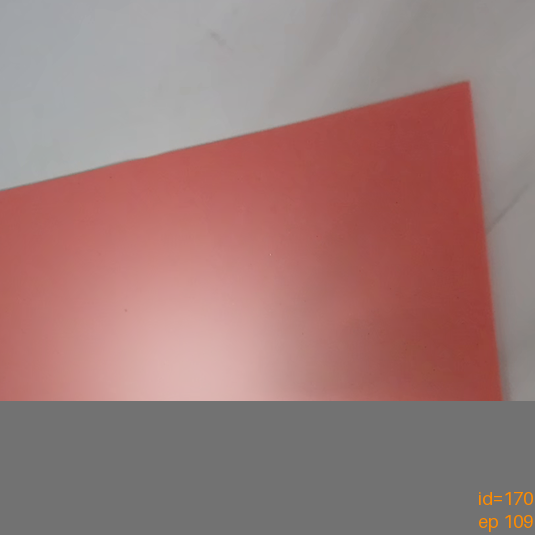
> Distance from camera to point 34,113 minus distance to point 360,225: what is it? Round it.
approx. 5 cm
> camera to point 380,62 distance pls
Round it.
approx. 9 cm
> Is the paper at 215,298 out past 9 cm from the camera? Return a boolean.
true
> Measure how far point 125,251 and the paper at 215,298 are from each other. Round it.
approx. 3 cm
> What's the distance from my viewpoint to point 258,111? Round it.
approx. 11 cm
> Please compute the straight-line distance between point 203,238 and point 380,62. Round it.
approx. 6 cm
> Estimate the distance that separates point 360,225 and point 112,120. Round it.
approx. 8 cm
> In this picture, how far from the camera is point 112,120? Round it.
approx. 14 cm
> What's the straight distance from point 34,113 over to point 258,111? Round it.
approx. 8 cm
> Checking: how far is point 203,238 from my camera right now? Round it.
approx. 12 cm
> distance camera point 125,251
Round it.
approx. 14 cm
